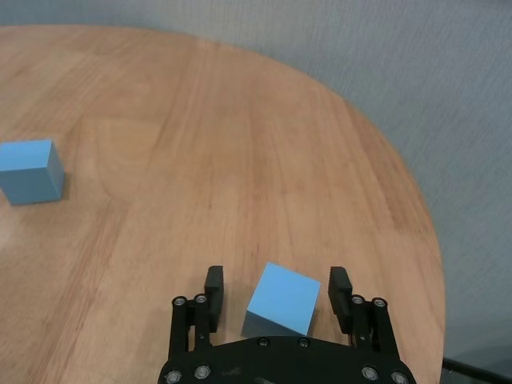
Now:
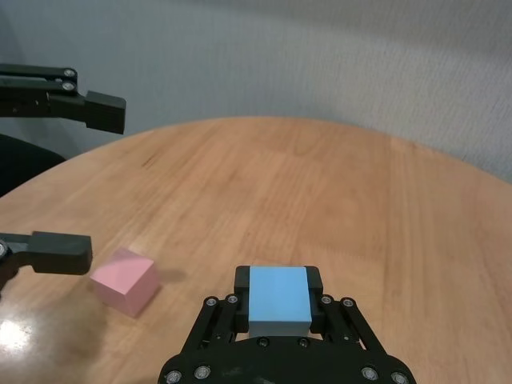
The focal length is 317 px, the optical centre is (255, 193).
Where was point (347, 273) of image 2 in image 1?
[126, 132]
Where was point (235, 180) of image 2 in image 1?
[22, 75]
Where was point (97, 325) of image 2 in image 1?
out of view
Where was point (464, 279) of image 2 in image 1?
[230, 126]
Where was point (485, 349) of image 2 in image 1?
[230, 164]
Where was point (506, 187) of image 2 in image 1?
[285, 68]
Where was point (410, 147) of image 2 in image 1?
[214, 45]
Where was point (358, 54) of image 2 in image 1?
out of view
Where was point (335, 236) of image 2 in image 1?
[121, 109]
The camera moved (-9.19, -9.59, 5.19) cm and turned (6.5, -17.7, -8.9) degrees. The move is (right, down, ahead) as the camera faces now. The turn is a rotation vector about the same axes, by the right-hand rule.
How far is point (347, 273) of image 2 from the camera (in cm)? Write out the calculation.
In image 1: (126, 132)
Lens distortion: small
Without the rotation = (126, 132) rotated by (-6.5, 17.7, 8.9) degrees = (238, 161)
Disparity in y = 161 - 273 = -112 px
Pixels from centre = 161 - 193 = -32 px
Depth = (focal length × move down - pixels from centre × move ahead) / disparity = (317 × (-9.59) - (-32) × 5.19) / (-112) = (-3040.03 - (-166.08)) / (-112) = -2873.95 / (-112) = 25.7 cm
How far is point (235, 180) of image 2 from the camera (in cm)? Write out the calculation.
In image 1: (22, 75)
Lens distortion: small
Without the rotation = (22, 75) rotated by (-6.5, 17.7, 8.9) degrees = (167, 106)
Disparity in y = 106 - 180 = -74 px
Pixels from centre = 106 - 193 = -87 px
Depth = (focal length × move down - pixels from centre × move ahead) / disparity = (317 × (-9.59) - (-87) × 5.19) / (-74) = (-3040.03 - (-451.53)) / (-74) = -2588.5 / (-74) = 35.0 cm
